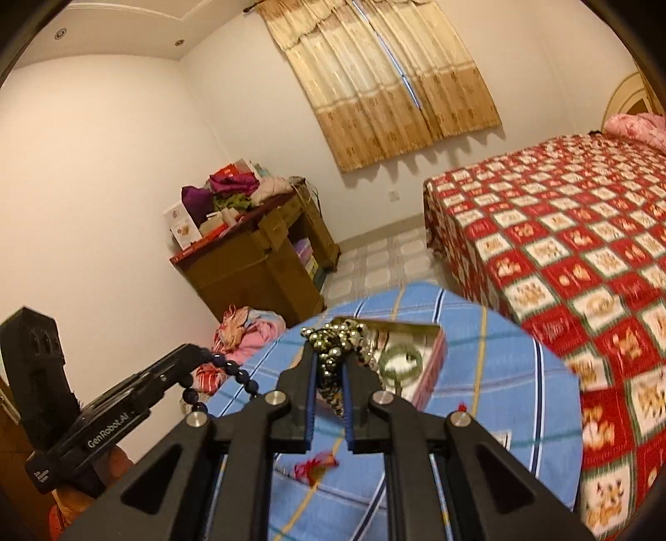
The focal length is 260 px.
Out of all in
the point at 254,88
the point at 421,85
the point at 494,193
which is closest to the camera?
the point at 494,193

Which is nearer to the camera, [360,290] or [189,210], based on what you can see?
[189,210]

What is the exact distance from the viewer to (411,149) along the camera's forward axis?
177.9 cm

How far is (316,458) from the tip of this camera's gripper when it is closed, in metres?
0.22

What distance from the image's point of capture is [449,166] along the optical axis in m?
1.84

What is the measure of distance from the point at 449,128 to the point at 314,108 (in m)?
1.10

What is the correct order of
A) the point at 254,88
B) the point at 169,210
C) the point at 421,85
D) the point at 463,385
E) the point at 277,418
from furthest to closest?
the point at 254,88 > the point at 421,85 > the point at 169,210 > the point at 463,385 > the point at 277,418

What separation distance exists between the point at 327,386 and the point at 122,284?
1.36 meters

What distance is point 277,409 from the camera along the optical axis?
2.88 inches

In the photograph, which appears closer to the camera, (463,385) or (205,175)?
(463,385)

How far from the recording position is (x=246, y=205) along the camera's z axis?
1.52m

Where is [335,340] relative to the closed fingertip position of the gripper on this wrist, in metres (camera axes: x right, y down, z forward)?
(0.003, -0.011, -0.017)

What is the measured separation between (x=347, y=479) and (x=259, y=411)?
250 millimetres

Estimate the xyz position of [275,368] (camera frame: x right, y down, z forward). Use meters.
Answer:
(-0.095, 0.161, 0.462)

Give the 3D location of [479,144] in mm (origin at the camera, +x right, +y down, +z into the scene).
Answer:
(1323, -1198, 1657)

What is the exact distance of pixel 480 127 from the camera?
1.51 m

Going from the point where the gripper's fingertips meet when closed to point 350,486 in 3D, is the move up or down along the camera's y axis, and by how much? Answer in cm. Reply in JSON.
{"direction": "down", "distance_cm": 19.3}

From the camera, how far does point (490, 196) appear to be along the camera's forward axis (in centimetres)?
66.9

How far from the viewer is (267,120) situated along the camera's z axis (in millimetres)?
1869

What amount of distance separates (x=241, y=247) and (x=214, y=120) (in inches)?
64.16

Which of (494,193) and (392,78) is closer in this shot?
(494,193)

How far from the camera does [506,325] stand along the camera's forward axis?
28.8cm

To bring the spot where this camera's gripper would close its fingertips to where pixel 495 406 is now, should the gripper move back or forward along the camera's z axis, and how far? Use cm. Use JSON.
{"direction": "forward", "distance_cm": 8.1}

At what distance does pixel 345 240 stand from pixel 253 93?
1669 mm

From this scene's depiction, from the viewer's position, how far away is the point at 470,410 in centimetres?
22.9

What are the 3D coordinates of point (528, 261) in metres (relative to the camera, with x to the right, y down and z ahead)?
(0.386, -0.042, 0.370)

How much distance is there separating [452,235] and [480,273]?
32.0cm
